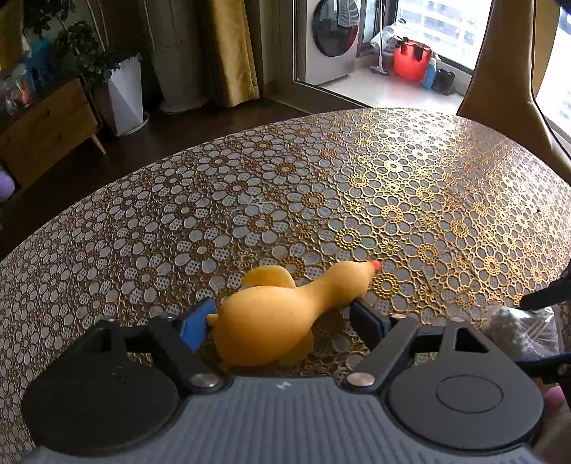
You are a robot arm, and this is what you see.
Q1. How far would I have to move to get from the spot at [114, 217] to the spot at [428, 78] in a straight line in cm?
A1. 230.8

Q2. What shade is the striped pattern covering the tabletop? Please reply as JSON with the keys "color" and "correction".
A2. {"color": "gold and brown", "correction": "The tabletop pattern is not striped; it is a honeycomb-like pattern of repeated rounded cells."}

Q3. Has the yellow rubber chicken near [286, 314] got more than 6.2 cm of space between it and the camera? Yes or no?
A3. yes

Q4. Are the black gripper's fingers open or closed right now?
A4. The gripper is open, with a gap between its two fingertips.

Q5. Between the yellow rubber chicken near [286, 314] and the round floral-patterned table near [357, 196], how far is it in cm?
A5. 12.8

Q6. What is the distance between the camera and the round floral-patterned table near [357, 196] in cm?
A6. 21.1

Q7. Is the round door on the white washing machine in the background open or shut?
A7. It is shut.

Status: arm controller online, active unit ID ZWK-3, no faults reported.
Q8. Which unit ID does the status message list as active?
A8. The active unit ID is ZWK-3.

